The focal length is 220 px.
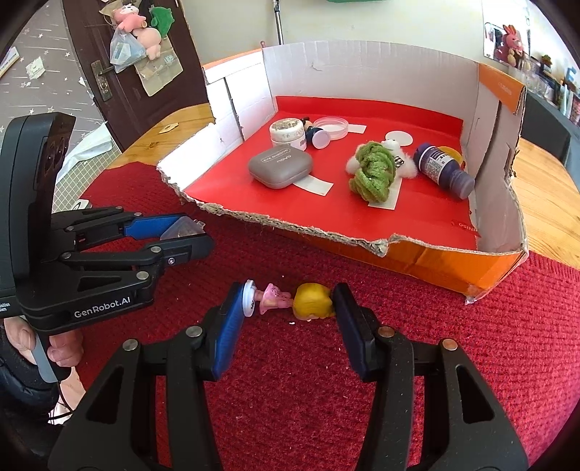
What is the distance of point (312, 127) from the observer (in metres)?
0.22

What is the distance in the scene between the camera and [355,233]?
14.4cm

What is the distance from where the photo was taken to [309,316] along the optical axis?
0.11 meters

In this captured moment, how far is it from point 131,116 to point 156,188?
1.17 m

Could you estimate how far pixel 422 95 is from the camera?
0.18 metres

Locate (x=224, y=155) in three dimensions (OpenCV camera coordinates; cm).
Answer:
(-7.5, -9.1, 25.1)

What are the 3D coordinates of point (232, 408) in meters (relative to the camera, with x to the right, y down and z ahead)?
(-0.030, 0.098, 0.094)

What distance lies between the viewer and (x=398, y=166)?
16.4 cm

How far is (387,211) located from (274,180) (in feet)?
0.29

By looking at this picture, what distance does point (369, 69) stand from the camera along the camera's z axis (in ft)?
0.65

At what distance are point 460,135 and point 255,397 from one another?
1.026ft

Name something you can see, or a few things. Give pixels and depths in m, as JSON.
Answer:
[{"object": "small doll", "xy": [290, 301], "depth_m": 0.114}]

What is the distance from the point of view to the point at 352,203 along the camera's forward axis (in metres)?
0.16

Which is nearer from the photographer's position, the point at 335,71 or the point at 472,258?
the point at 472,258

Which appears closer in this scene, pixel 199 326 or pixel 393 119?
pixel 199 326

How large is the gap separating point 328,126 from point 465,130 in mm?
170

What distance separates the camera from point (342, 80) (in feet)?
0.73

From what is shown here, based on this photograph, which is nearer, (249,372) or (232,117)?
(249,372)
